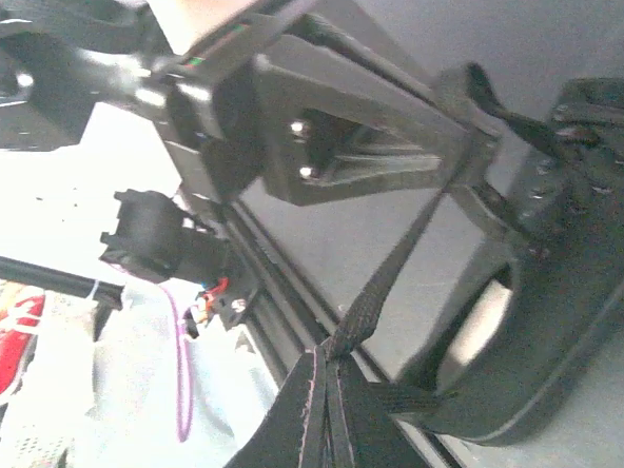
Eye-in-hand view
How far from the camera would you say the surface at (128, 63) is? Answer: 17.3 centimetres
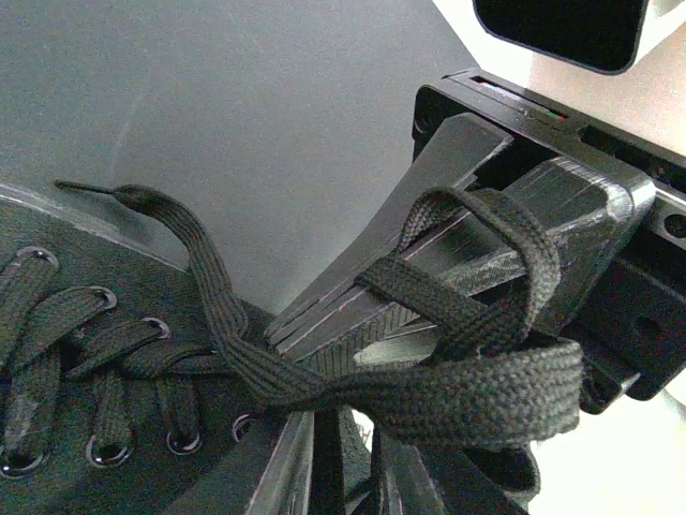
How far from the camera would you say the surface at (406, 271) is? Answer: 8.7 centimetres
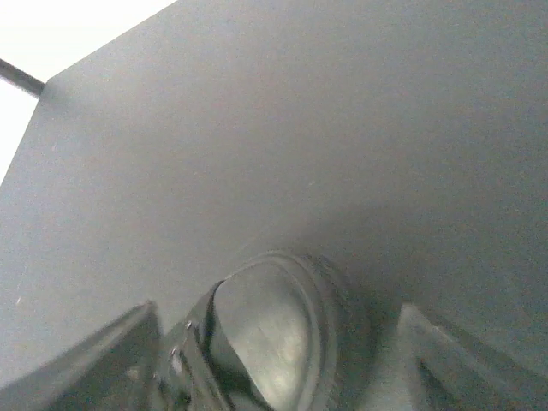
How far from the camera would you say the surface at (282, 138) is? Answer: 22.8 centimetres
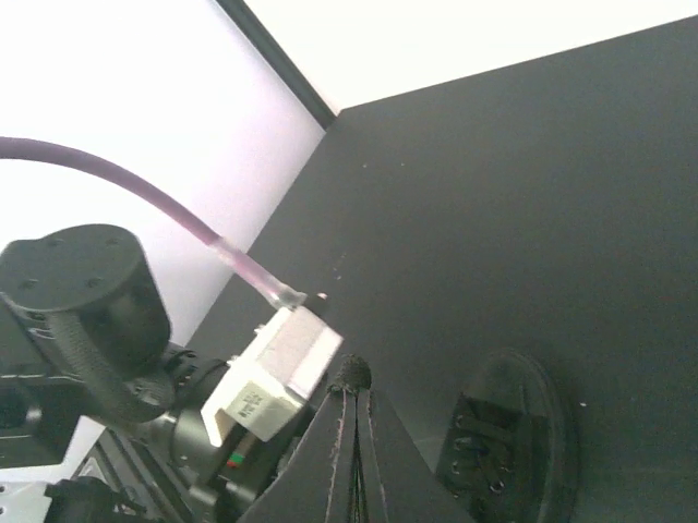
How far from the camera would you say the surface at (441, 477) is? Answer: 30.8 centimetres
